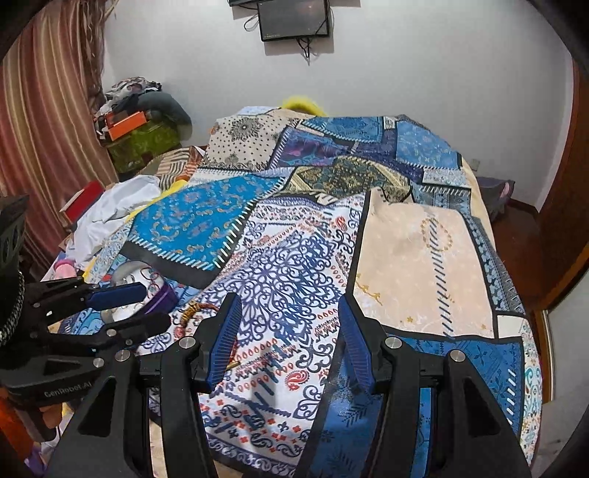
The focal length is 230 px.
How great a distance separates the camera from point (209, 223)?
12.64 inches

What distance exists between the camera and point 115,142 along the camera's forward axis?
1.167m

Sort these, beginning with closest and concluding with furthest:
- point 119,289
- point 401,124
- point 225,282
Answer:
point 119,289, point 225,282, point 401,124

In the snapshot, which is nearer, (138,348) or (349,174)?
(138,348)

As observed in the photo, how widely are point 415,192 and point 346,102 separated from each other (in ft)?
3.642

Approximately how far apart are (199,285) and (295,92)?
54.33 inches

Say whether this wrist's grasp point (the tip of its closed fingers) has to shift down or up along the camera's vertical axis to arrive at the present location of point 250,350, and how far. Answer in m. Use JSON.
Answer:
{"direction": "down", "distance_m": 0.046}

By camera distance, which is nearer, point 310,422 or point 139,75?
point 310,422

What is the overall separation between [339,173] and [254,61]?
4.094 feet

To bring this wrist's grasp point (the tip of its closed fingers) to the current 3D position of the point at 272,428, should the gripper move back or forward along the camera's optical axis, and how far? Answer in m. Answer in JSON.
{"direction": "back", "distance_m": 0.019}

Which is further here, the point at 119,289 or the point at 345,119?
the point at 345,119

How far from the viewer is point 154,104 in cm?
117.1

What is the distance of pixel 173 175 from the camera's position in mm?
929

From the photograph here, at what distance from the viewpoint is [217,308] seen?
187mm

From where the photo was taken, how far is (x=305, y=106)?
1255 mm

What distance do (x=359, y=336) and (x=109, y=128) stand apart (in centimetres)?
185.5

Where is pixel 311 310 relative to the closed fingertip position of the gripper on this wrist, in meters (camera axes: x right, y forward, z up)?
(0.019, 0.052, -0.019)

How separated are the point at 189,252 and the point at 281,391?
0.231m

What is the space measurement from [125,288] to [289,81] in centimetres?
144.9

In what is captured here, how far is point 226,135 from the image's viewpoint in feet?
1.975

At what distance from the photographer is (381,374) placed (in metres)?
0.063

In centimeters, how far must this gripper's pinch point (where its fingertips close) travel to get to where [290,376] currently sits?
6.1

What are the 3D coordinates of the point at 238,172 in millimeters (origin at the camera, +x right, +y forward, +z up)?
(-126, 563, 185)

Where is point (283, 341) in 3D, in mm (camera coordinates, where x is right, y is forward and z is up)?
(-2, 162, -74)

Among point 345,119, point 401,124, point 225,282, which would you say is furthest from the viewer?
point 345,119

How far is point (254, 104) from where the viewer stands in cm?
131.7

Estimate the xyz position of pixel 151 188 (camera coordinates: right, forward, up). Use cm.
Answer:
(-58.5, 84.2, 23.7)
